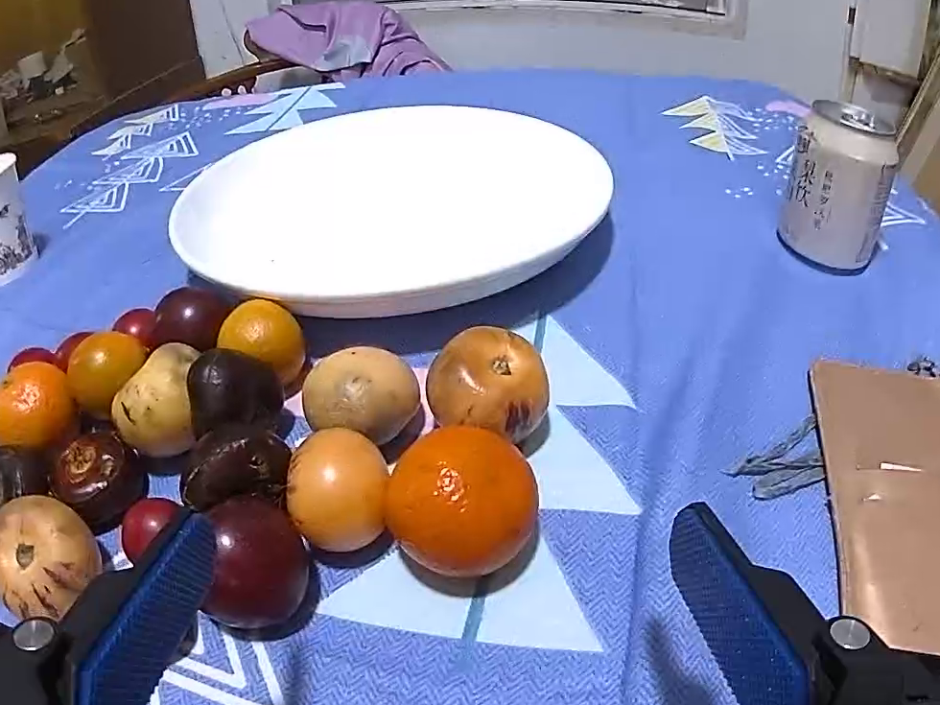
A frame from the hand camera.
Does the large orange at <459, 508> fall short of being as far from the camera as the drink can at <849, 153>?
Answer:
yes
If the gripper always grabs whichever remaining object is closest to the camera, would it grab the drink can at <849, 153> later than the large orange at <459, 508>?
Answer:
yes
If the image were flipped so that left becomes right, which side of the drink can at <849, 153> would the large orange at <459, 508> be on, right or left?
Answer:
right
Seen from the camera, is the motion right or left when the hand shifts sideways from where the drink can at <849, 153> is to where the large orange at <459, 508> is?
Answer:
left
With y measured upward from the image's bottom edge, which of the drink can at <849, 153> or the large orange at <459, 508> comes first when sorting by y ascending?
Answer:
the large orange
